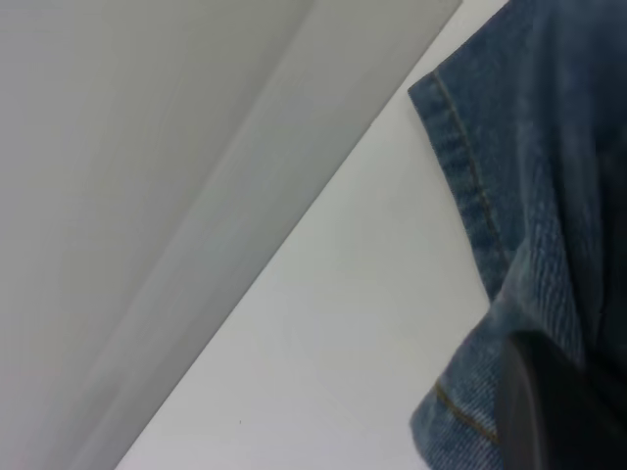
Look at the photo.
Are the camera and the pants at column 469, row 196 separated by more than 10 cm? Yep.
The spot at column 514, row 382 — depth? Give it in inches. 4.7 in.
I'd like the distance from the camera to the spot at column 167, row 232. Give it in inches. 16.2 in.
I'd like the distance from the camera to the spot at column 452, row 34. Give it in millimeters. 309 mm.
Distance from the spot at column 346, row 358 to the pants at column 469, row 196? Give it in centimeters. 11.1 cm.
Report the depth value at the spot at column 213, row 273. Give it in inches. 16.3 in.
